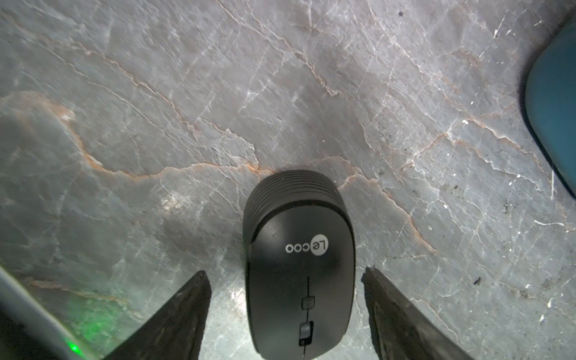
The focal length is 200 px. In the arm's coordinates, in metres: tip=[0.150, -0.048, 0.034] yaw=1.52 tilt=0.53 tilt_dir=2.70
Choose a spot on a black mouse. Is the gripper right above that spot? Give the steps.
Black mouse: pixel (301, 271)
Spot straight below the gripper: (287, 284)
Offset right in the picture ~ 0.007 m
Offset up in the picture ~ 0.006 m
Picture right, in the arm's axes = (cos(yaw), sin(yaw)) = (cos(1.52), sin(1.52)) = (0.051, 0.999)
Picture up, in the arm's axes = (-sin(yaw), cos(yaw)) = (-0.999, 0.051)
Move = offset right * picture right + offset up * picture up = 0.007 * (0.051, 0.999) + 0.006 * (-0.999, 0.051) = (-0.006, 0.007) m
Target = tip + move = (0.150, -0.048) + (-0.006, 0.007) = (0.144, -0.041) m
Length of the move = sqrt((-0.006)**2 + 0.007**2) = 0.009 m
Lined up (within 0.02 m)? 0.009 < 0.02, so yes
